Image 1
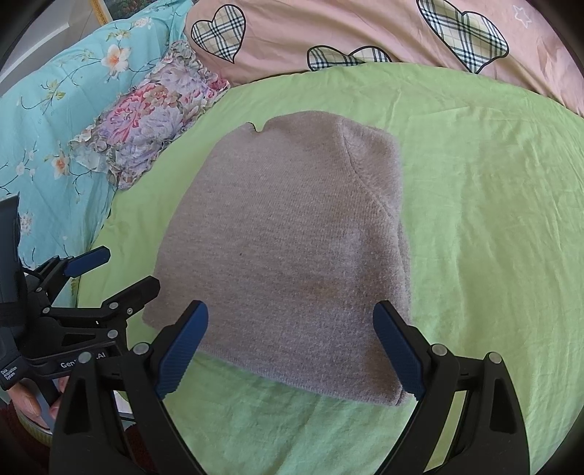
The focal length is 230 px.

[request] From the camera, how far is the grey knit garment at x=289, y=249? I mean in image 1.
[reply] approx. 15.3 centimeters
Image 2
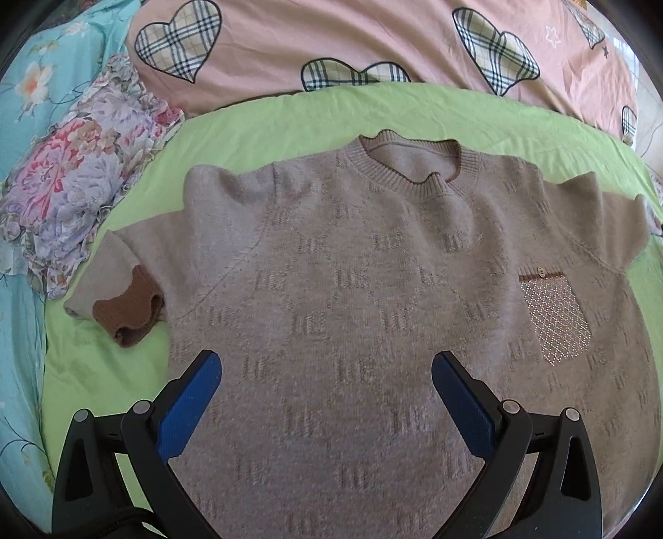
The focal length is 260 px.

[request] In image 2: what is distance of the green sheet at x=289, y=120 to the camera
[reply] approx. 33.7 centimeters
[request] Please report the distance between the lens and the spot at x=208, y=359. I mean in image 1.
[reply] approx. 17.1 centimeters
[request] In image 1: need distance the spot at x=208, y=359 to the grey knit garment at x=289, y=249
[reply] approx. 12.5 centimeters
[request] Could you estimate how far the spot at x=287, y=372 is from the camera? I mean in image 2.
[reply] approx. 16.3 centimeters
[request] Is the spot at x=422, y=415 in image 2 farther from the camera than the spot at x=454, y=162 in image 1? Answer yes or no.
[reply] no
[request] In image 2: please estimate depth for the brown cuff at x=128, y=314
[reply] approx. 18.0 centimeters
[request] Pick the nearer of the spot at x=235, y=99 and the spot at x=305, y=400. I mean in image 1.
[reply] the spot at x=305, y=400
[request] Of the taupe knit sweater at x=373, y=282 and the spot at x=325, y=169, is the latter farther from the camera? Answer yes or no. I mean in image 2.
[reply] yes
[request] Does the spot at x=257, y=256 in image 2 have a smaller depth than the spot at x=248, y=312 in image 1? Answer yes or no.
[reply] no
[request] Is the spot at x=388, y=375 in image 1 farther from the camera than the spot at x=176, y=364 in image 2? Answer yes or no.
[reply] no
